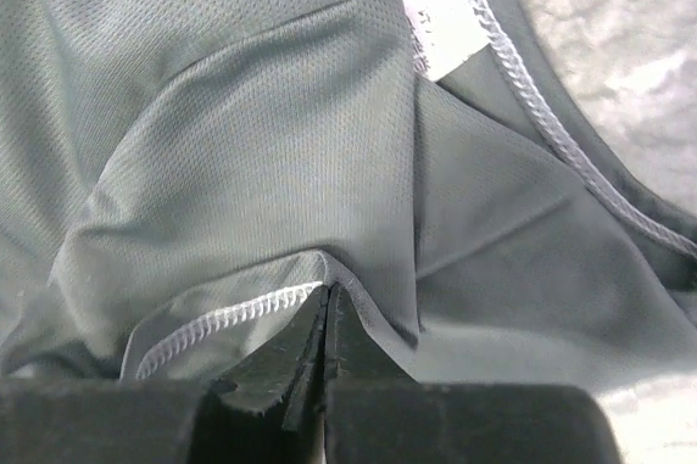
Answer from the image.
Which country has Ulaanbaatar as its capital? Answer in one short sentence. Ulaanbaatar is the capital of Mongolia.
quick check: the small white neck label at (441, 31) left or right of the tool tip right
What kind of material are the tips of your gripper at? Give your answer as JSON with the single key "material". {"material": "fabric"}
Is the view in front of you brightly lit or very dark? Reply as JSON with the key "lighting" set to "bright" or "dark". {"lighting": "bright"}
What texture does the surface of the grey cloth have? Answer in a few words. Fine, dimpled mesh-like knit
